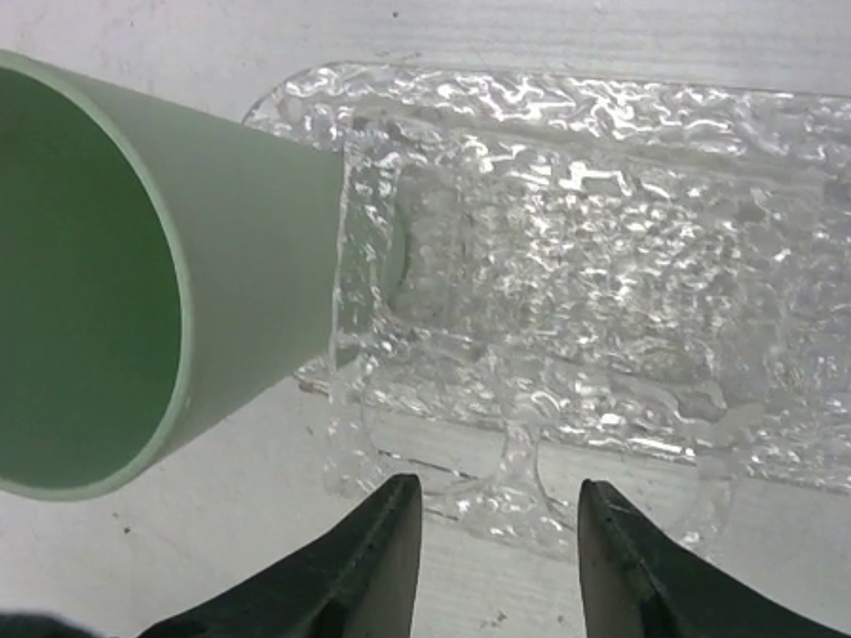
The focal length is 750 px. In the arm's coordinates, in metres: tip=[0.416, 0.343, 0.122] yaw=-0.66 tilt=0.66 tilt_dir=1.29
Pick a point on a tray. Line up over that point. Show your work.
Tray: at (800, 310)
Going straight down, the gripper lands at: (593, 375)
Offset right in the picture ≈ 0.063 m
Offset up in the picture ≈ 0.025 m
Picture right, in the arm's axes = (cos(yaw), sin(yaw)) = (cos(-0.66), sin(-0.66)) = (0.790, -0.613)
Picture up, in the arm's axes = (-sin(yaw), cos(yaw)) = (0.613, 0.790)
Move = offset right × picture right + offset up × picture up = 0.063 × (0.790, -0.613) + 0.025 × (0.613, 0.790) = (0.065, -0.019) m
Target = tip + move = (0.416, 0.343) + (0.065, -0.019) = (0.481, 0.324) m
Distance to move = √(0.065² + (-0.019)²) = 0.068 m
Already lined up (within 0.02 m)? 0.068 ≥ 0.02, so no
